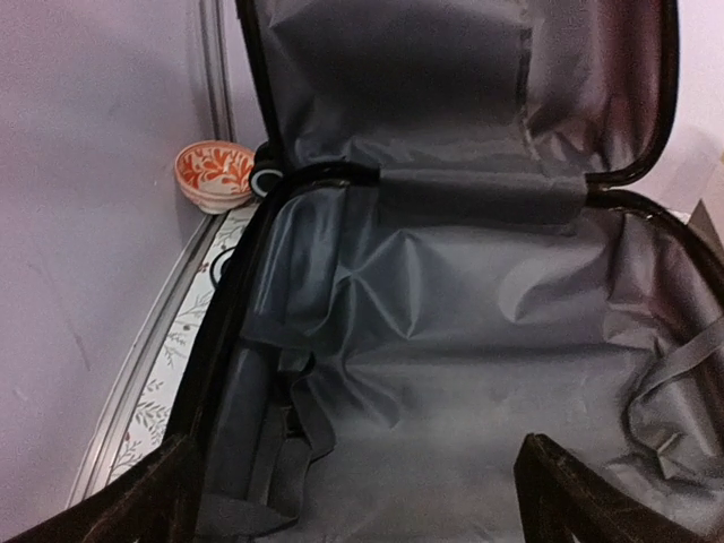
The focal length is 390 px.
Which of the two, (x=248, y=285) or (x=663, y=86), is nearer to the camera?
(x=248, y=285)

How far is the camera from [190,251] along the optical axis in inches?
18.88

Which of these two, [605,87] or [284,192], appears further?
[605,87]

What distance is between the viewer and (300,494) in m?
0.211

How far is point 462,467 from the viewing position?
0.240m

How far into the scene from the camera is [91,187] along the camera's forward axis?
290 millimetres

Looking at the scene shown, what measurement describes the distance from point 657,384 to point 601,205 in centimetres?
18.0

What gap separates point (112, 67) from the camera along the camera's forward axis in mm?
283

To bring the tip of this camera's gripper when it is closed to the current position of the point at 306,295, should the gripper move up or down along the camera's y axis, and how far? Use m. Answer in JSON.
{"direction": "up", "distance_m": 0.027}

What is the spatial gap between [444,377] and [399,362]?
0.122ft

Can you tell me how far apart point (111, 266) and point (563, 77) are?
1.762 feet

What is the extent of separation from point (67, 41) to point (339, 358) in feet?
1.142

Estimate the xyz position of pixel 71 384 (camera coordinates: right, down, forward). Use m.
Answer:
(-0.254, 0.104, 0.266)

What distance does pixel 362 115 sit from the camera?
382 millimetres

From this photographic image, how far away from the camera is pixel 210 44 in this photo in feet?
1.414

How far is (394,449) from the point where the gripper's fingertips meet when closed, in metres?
0.179

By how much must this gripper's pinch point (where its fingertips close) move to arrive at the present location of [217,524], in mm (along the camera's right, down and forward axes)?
(-70, 75, 59)

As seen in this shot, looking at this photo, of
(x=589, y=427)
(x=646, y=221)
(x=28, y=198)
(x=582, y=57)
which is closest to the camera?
(x=28, y=198)

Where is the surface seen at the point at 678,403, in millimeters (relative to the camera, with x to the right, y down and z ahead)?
(275, 118, 238)

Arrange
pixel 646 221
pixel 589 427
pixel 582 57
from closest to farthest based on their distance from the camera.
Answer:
pixel 589 427 < pixel 646 221 < pixel 582 57

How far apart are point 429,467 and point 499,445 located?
0.058 m

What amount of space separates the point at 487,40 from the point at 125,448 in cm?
49.1

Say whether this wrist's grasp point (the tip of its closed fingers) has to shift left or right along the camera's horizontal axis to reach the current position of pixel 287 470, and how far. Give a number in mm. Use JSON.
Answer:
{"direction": "left", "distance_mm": 45}

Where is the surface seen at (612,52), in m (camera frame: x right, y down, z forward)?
(0.290, -0.244, 0.327)

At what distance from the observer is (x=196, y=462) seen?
0.092 metres

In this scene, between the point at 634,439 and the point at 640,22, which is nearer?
the point at 634,439

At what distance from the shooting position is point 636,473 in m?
0.214
